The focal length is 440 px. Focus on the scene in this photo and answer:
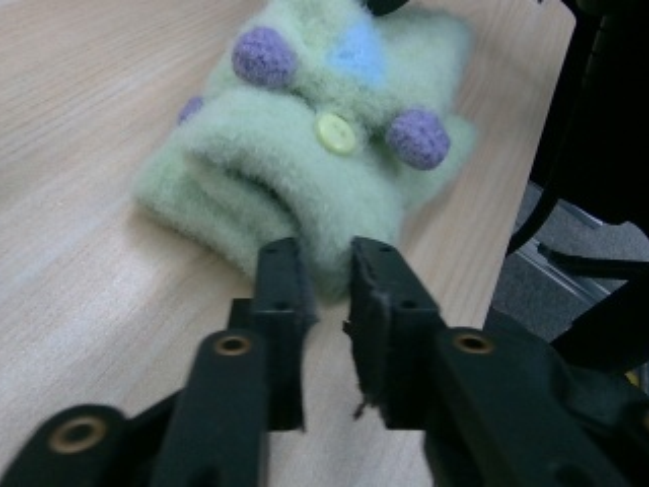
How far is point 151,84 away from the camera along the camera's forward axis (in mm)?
145

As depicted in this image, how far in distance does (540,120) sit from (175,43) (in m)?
0.194

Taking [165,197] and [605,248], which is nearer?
[165,197]

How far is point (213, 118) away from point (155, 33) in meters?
0.093

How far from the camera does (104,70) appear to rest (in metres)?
0.140

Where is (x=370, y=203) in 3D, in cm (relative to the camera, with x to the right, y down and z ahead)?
(1.0, -0.9, 10.3)

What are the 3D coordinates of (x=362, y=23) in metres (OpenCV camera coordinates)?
(0.009, -0.057, 0.114)

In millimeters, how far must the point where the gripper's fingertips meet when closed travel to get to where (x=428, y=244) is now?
60

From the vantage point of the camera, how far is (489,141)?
215 mm

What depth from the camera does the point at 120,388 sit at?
3.72 inches

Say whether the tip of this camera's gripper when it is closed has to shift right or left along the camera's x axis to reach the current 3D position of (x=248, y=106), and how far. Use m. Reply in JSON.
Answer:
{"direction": "left", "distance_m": 0.017}

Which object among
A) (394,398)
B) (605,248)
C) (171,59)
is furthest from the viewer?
(605,248)

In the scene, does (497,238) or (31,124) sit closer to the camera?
(31,124)

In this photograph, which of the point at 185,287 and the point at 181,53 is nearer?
the point at 185,287

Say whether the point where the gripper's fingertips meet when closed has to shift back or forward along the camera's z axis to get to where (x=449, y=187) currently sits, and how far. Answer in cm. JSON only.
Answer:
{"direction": "forward", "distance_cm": 7.0}

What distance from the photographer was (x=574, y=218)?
1.265 metres

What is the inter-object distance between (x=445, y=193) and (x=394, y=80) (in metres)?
0.081

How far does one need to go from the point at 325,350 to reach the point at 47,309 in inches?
2.75

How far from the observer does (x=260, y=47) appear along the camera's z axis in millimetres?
102

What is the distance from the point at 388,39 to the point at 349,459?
0.110 metres

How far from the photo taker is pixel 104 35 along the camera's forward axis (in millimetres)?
148

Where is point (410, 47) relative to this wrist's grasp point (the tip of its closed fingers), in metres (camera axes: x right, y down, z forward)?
(0.022, -0.060, 0.006)

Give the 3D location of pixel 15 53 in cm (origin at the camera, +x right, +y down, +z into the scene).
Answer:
(-9.6, -5.9, 12.9)

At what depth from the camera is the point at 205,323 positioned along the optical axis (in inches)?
4.36

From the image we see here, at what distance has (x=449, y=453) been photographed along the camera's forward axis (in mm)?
64

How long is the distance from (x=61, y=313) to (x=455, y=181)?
152 mm

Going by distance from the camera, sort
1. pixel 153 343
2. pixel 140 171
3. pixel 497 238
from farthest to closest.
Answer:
pixel 497 238
pixel 140 171
pixel 153 343
